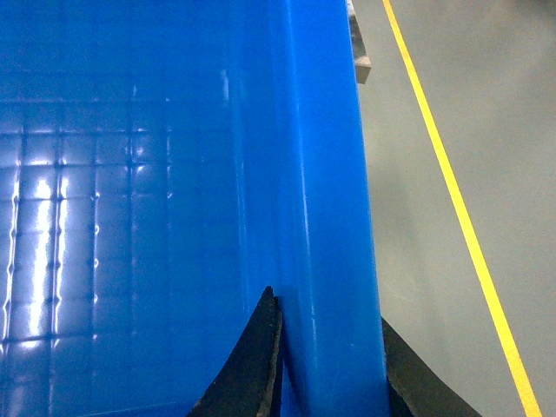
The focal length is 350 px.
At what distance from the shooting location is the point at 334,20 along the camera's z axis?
0.261ft

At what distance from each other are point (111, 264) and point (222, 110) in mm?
122

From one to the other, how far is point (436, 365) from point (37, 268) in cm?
122.1

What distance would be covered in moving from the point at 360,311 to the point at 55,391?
0.695 feet

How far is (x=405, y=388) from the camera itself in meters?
0.061

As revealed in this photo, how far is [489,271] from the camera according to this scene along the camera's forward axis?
130.7 cm

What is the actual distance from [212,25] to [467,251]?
1353 mm

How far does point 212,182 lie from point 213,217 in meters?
0.024

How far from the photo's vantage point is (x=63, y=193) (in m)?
0.220

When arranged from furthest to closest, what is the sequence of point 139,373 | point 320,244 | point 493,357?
point 493,357, point 139,373, point 320,244

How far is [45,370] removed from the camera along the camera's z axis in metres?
0.198

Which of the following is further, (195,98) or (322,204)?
(195,98)

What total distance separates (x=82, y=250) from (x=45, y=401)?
87 millimetres

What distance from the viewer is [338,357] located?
0.066m

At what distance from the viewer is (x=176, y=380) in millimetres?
200

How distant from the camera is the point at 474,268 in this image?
4.297ft

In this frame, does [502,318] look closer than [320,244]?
No

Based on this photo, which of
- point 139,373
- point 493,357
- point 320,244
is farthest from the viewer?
point 493,357

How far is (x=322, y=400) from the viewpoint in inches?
2.60

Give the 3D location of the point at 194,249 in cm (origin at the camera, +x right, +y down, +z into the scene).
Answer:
(-5.7, 2.1, 22.0)

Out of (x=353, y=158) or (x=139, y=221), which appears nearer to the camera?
(x=353, y=158)

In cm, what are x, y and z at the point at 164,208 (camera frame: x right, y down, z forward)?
(-7.6, -0.5, 22.1)

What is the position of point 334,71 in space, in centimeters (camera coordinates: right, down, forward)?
(1.1, -3.1, 7.6)
